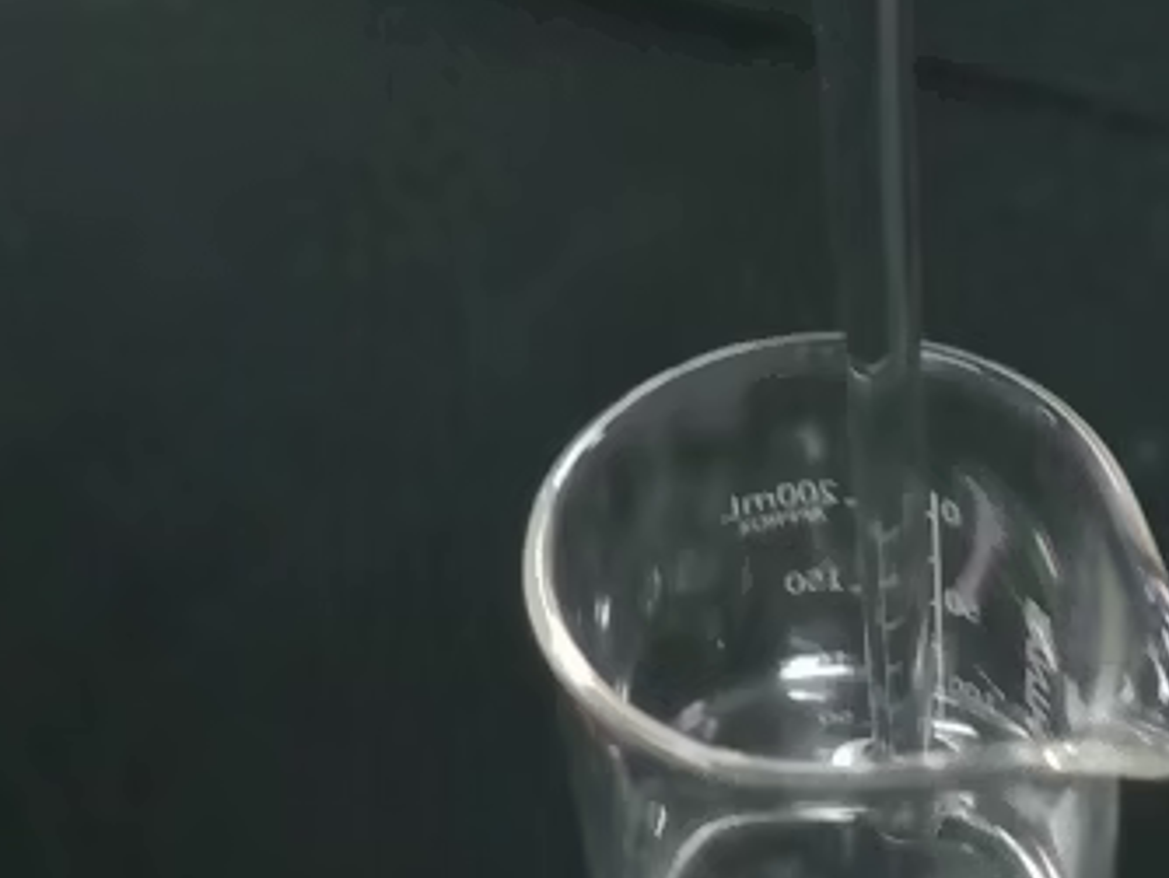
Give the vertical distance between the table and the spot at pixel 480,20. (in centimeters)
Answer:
Its height is 0.0 cm.
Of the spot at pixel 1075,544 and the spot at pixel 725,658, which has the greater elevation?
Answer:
It's the spot at pixel 1075,544.
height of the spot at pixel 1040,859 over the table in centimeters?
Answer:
Its height is 3.6 cm.
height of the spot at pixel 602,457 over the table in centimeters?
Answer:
It's 9.6 cm up.
